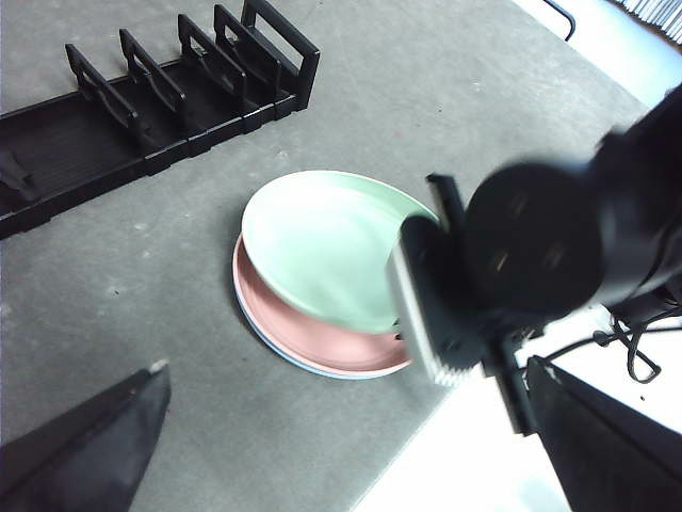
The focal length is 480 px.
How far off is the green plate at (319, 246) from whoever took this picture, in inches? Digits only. 17.9
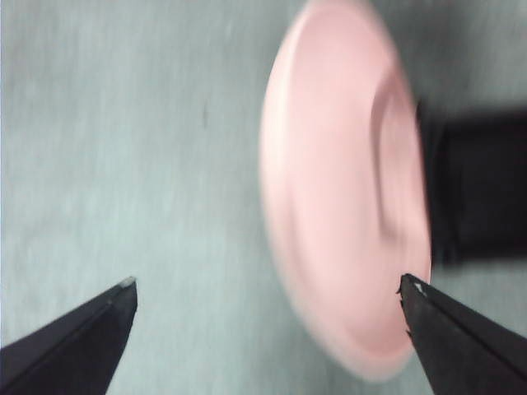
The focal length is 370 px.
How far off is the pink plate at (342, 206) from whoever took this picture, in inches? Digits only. 9.1
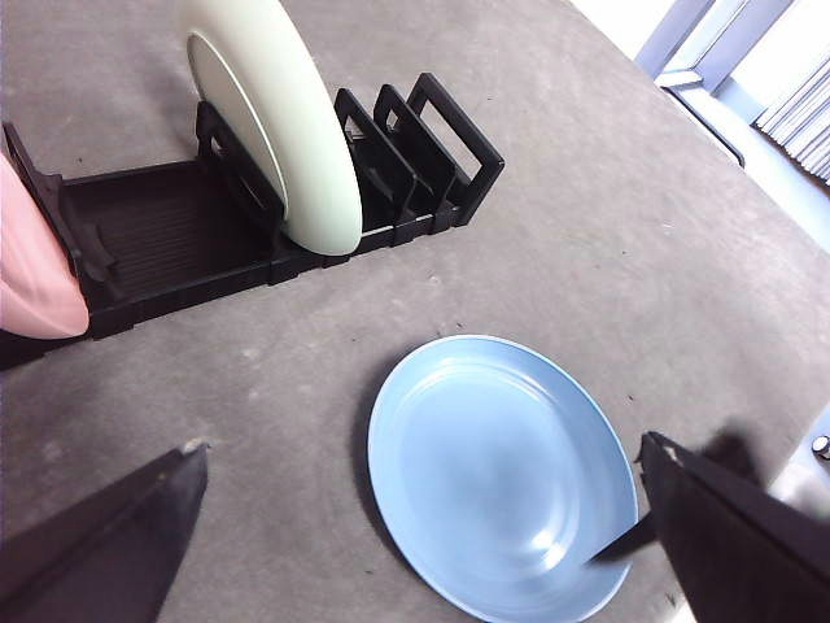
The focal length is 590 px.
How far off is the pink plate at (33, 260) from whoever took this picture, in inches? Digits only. 13.6
